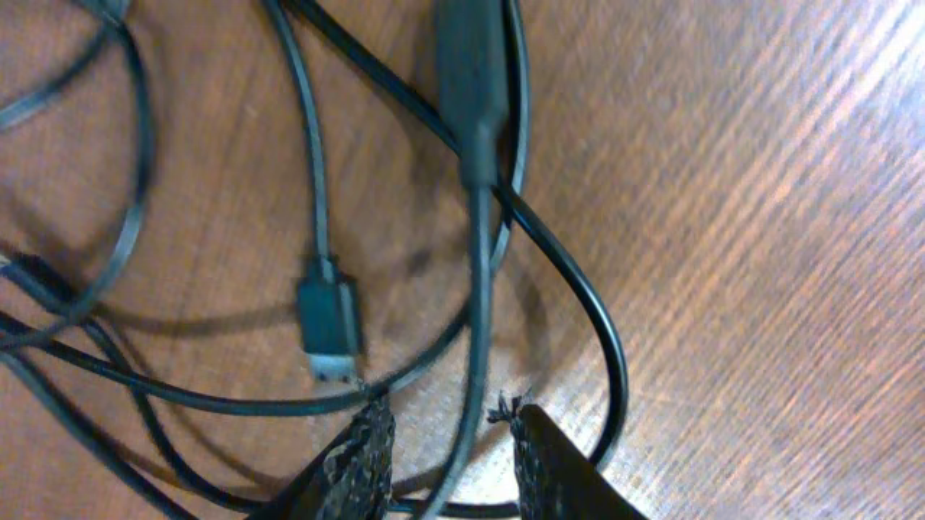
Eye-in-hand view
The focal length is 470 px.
How wide is the plug located at (x=325, y=291) from the gripper's point of view, in cm?
approximately 1.4 centimetres

What's the end-to-end length of the plug located at (x=325, y=291), in cm?
approximately 2.8 centimetres

Could you estimate how far the plug located at (x=325, y=291) is from the camera, in cm?
approximately 10.1 centimetres

